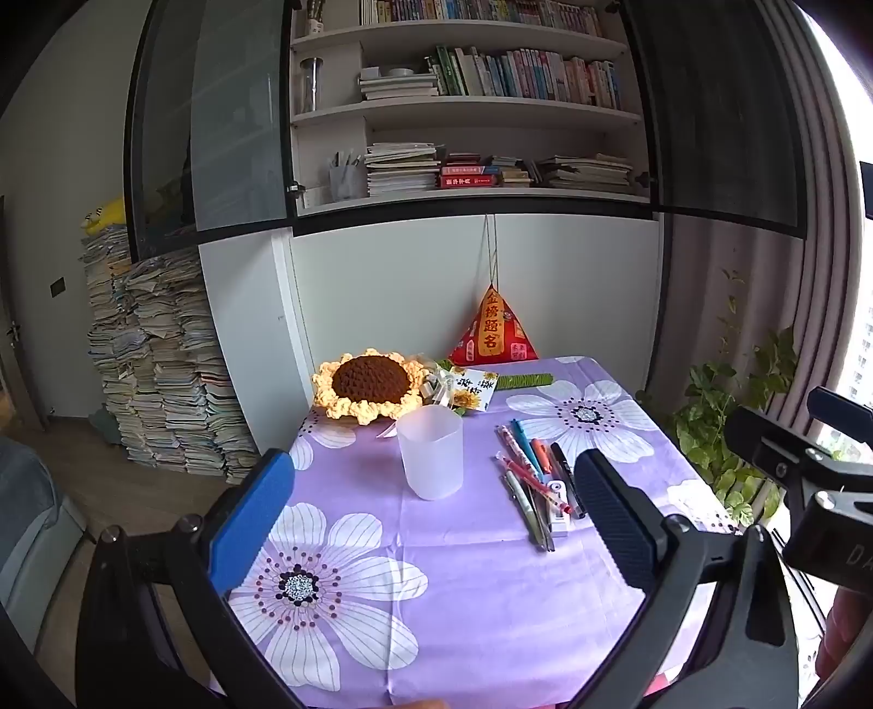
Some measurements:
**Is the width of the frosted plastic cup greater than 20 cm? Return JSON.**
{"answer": false}

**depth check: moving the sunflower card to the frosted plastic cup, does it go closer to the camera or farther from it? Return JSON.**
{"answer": "closer"}

